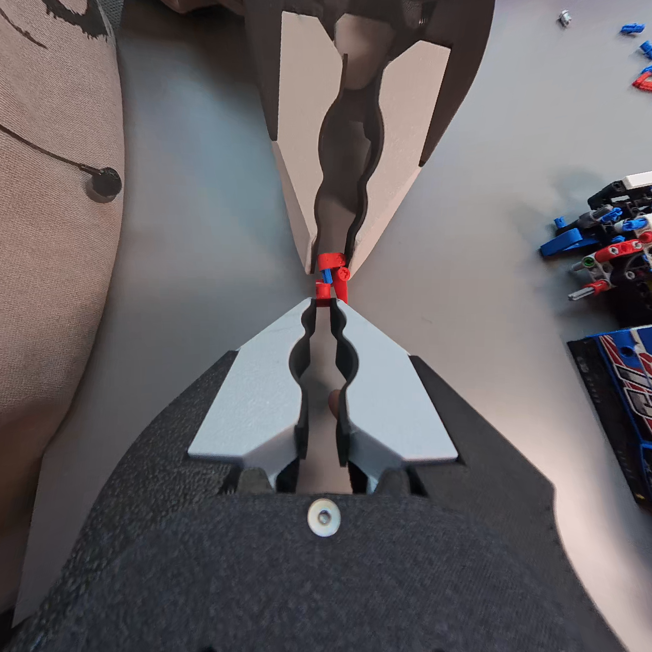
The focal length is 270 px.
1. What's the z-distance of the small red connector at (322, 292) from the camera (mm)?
Approximately 141 mm
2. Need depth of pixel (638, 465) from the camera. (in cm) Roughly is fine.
Approximately 15 cm
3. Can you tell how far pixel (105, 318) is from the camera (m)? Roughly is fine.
Approximately 0.15 m
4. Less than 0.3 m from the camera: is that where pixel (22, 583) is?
Yes
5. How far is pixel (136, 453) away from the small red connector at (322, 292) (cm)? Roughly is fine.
Approximately 10 cm
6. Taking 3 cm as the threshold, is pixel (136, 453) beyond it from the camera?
Yes
